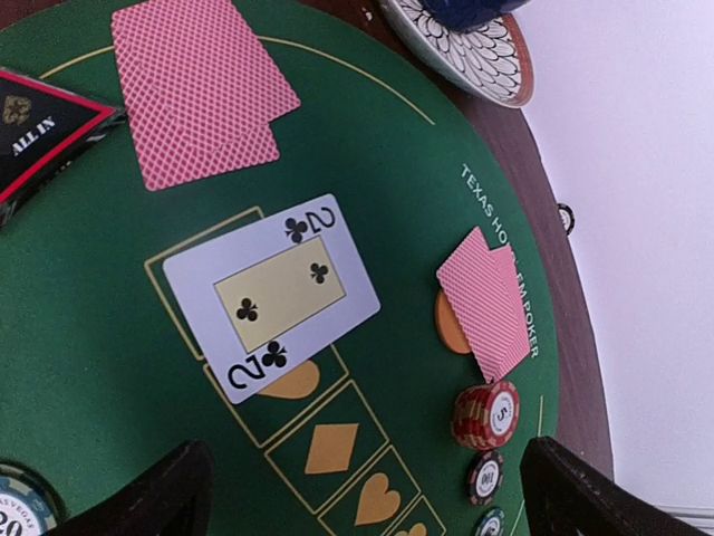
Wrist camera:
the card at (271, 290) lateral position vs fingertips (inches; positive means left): 1.6
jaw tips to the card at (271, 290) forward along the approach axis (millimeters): 76
